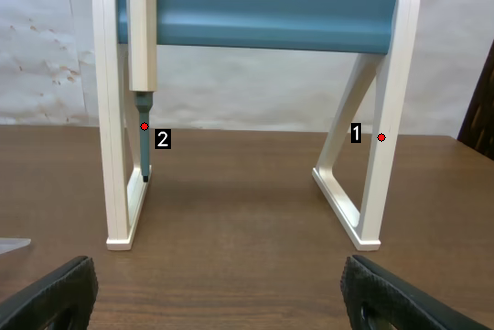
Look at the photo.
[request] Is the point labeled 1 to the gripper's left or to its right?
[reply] right
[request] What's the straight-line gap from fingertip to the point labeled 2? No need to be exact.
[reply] 332 mm
